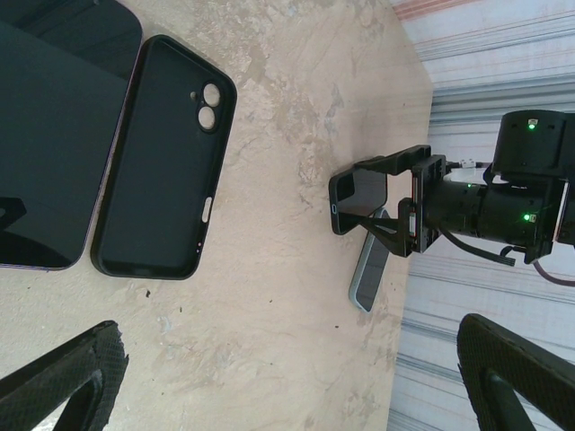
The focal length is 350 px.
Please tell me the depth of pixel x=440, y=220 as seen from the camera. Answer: 373 mm
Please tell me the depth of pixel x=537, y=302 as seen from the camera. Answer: 620 mm
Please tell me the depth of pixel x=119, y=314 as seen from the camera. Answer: 215 mm
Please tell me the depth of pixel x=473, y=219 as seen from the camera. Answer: 349 mm
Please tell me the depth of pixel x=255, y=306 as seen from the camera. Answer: 320 mm
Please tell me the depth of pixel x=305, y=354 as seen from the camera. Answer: 398 mm
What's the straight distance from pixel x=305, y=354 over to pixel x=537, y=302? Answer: 484 mm
